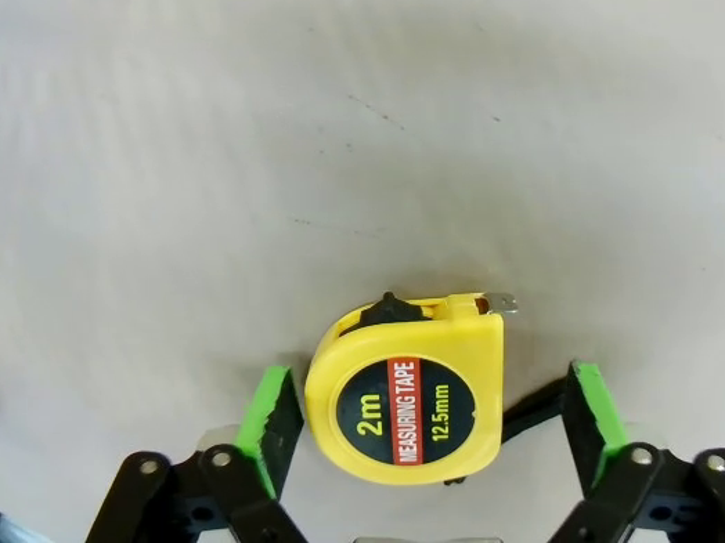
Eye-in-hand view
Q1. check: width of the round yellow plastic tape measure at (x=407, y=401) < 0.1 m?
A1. Yes

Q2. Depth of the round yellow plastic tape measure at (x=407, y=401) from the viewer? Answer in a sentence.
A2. The camera depth at the round yellow plastic tape measure at (x=407, y=401) is 0.133 m.

